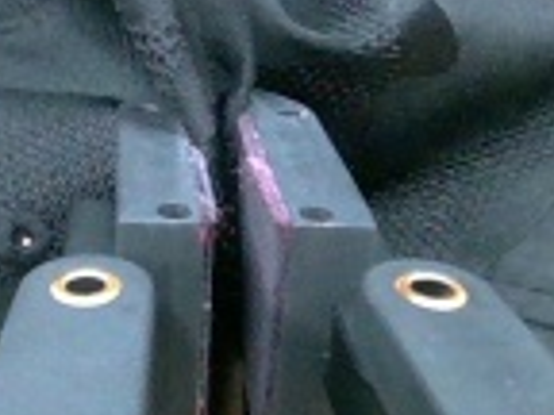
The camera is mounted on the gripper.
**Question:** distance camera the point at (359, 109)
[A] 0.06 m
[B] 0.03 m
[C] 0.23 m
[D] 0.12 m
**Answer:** D

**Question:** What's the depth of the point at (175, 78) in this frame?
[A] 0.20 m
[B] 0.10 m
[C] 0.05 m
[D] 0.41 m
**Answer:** B

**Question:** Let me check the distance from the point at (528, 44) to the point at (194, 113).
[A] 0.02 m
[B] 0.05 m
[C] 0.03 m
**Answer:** B

